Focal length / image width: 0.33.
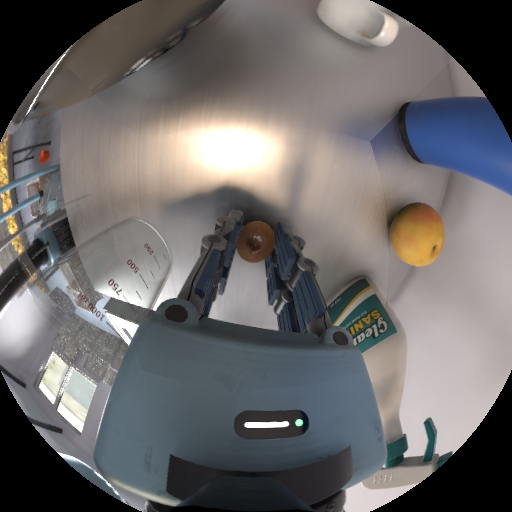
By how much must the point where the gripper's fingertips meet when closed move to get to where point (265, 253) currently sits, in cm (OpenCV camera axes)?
(1.0, 0.4, 1.2)

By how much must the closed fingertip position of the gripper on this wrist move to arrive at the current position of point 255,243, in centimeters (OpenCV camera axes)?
(0.1, -0.6, 1.1)

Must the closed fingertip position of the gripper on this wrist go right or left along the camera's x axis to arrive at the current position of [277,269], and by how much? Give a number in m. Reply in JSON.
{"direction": "right", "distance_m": 0.019}

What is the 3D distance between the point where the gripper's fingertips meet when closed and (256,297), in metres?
0.096

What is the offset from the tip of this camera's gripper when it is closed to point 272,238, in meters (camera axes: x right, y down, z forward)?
(0.016, -0.010, 0.004)

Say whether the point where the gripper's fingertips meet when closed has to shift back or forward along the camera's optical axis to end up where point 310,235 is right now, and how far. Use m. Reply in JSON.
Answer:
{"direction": "forward", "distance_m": 0.023}

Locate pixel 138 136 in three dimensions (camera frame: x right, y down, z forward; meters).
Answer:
(-0.122, -0.124, 0.113)

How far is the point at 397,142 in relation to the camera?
0.349 feet

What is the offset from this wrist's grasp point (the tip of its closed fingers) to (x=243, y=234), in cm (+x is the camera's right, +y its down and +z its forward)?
(-1.0, -1.3, 0.2)

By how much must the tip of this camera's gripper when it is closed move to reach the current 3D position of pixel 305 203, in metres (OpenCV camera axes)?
(0.049, -0.045, 0.005)

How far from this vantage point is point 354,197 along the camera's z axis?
0.481 ft

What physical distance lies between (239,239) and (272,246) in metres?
0.031

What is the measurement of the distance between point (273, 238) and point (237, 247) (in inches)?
1.36

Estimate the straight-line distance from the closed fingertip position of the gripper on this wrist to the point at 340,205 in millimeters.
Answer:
99

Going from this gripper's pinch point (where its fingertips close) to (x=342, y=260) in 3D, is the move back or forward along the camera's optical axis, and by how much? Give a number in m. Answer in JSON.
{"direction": "forward", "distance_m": 0.039}

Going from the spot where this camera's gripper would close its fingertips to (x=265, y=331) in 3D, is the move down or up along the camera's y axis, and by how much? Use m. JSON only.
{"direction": "down", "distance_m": 0.033}

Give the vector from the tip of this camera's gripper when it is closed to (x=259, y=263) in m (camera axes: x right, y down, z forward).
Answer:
(0.005, 0.015, 0.044)

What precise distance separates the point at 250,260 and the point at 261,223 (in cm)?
4.0

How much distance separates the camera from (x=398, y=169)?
12.3 centimetres

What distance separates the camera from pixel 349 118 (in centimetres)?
10.4
